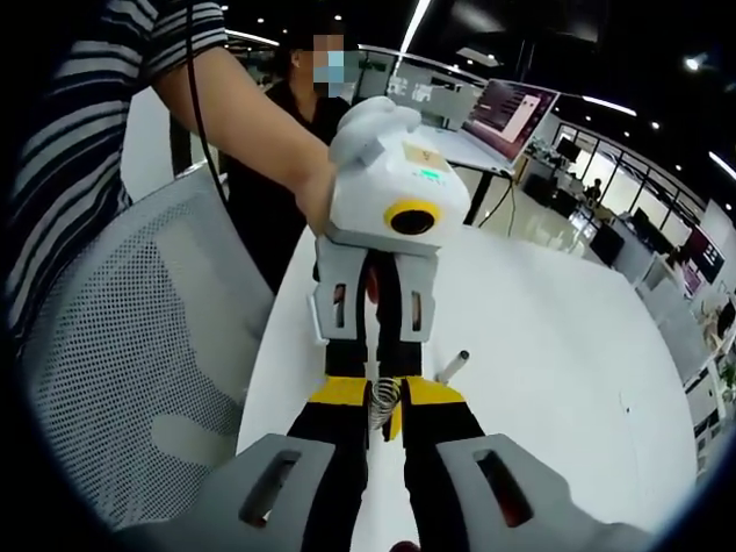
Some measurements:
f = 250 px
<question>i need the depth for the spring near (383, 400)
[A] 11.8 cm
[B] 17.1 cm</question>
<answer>A</answer>
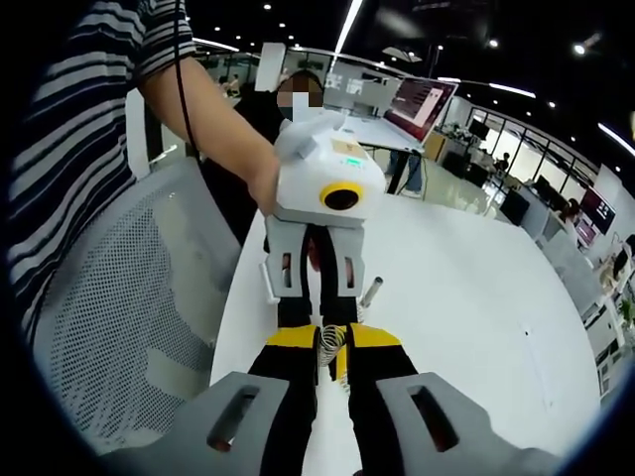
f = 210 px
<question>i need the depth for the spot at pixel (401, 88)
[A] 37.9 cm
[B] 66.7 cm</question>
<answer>B</answer>
